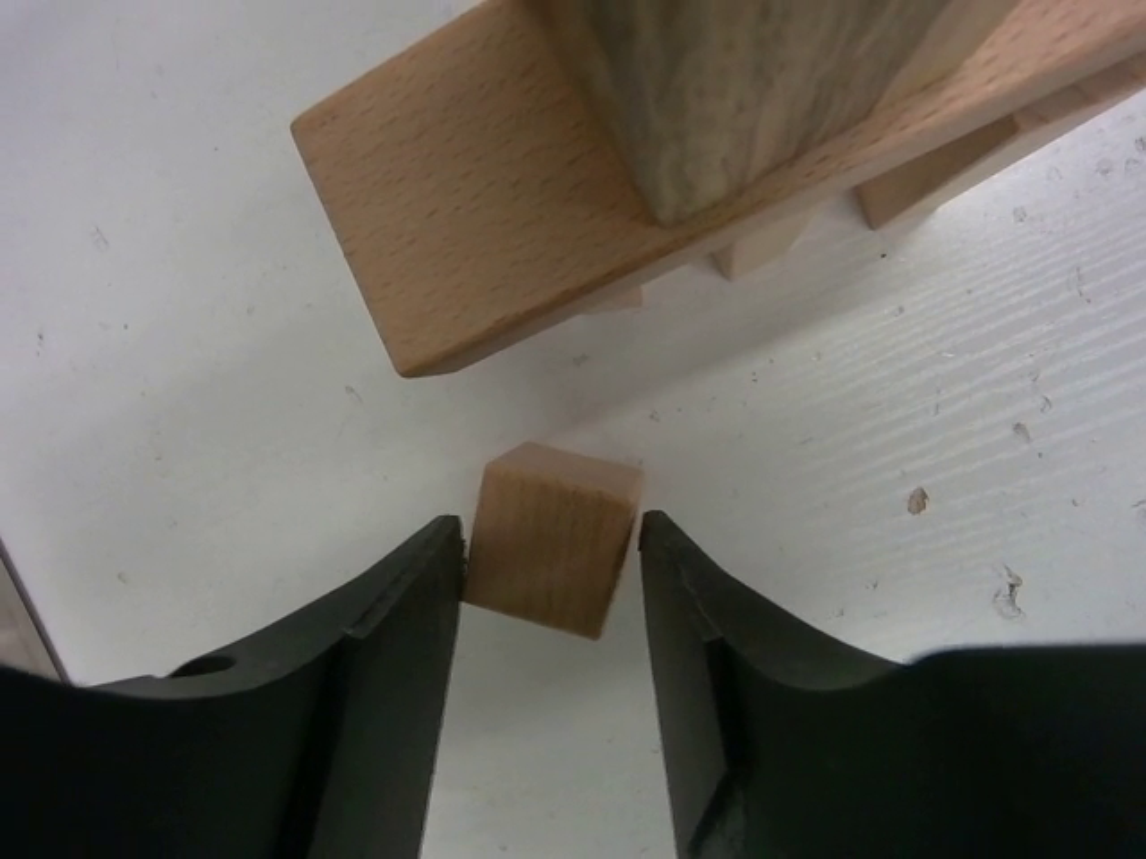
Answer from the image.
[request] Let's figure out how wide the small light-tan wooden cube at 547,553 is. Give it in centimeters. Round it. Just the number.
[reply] 3
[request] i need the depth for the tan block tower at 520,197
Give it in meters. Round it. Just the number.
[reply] 0.07
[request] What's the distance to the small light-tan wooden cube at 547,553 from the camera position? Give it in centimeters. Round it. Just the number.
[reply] 14
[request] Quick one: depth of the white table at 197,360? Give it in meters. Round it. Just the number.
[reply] 0.18
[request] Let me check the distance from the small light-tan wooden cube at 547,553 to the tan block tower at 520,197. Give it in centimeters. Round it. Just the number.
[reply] 9
